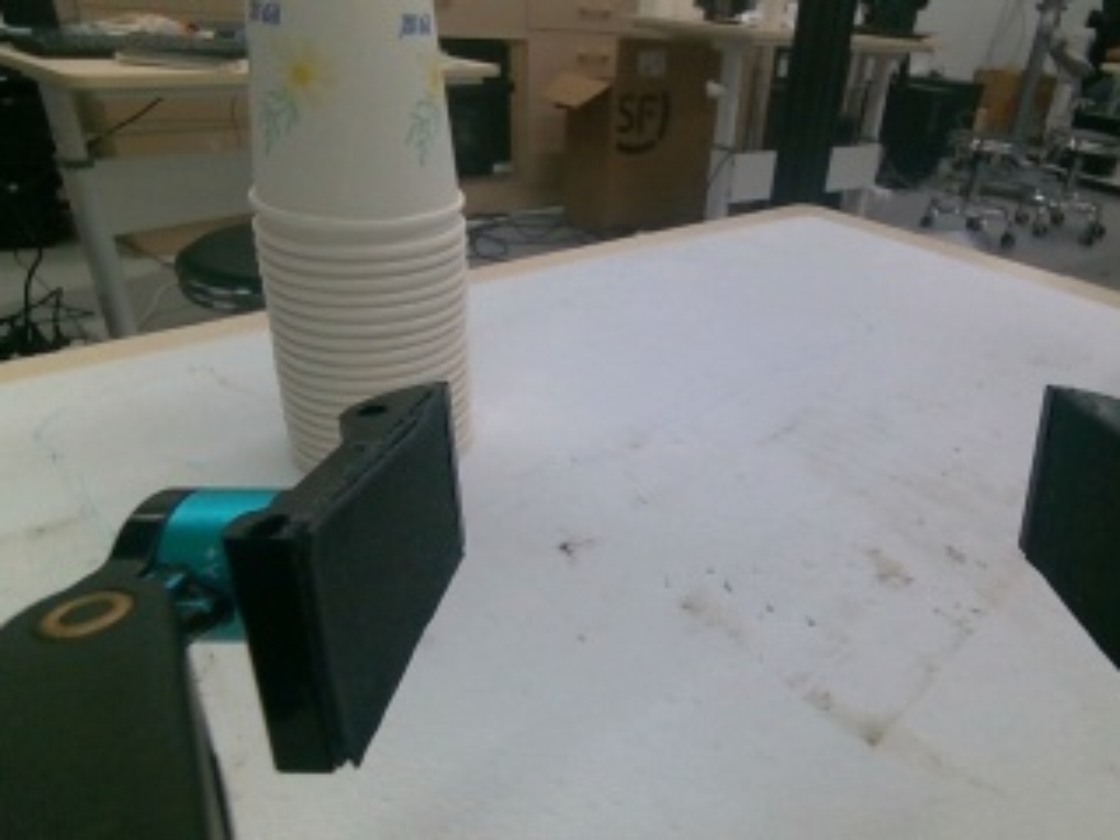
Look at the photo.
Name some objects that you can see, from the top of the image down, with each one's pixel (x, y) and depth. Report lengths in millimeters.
- brown cardboard box: [999, 99], 4613 mm
- white paper cup: [348, 103], 229 mm
- brown cardboard box: [638, 141], 2618 mm
- white desk: [736, 173], 2318 mm
- white paper cup: [320, 229], 242 mm
- black round stool: [218, 271], 1040 mm

